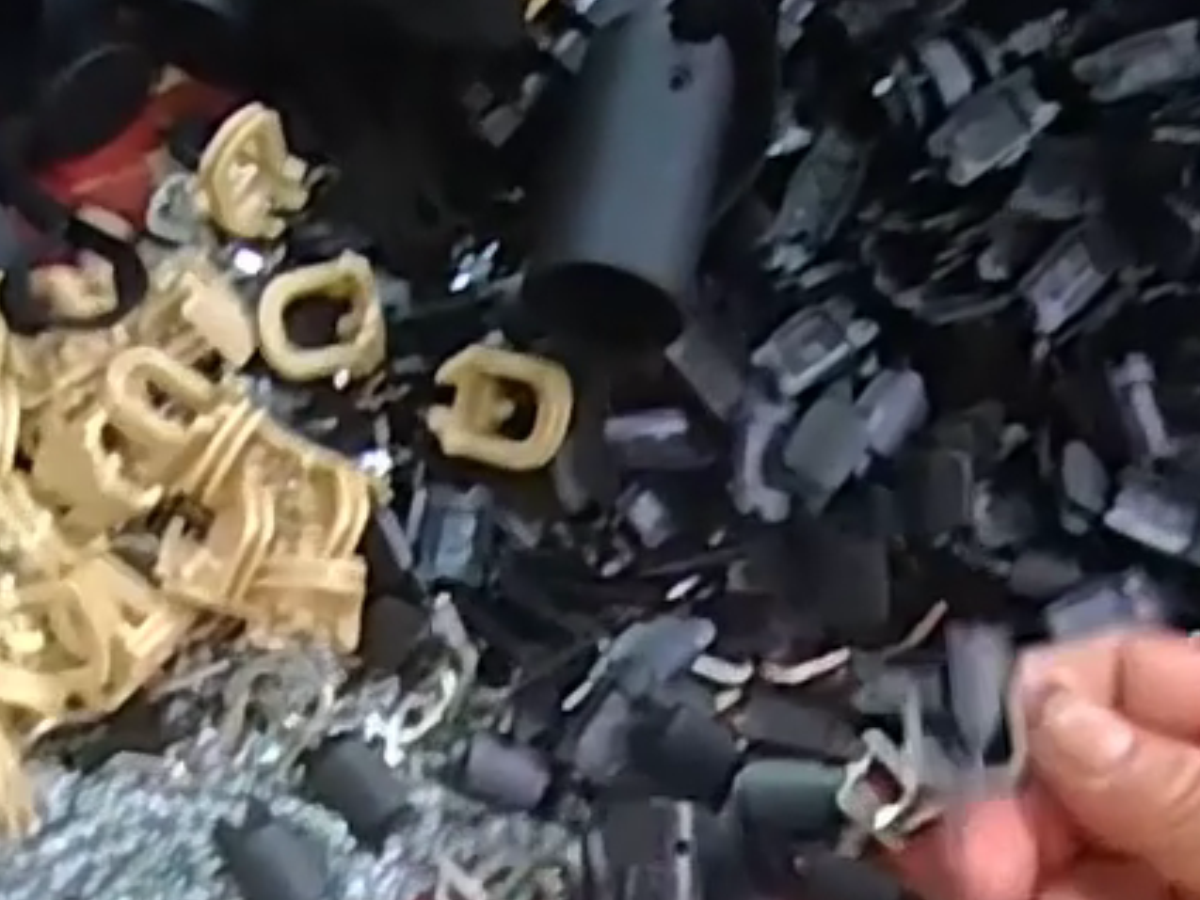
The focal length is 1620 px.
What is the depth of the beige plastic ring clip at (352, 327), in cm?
32.2
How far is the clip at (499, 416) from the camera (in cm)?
31.9
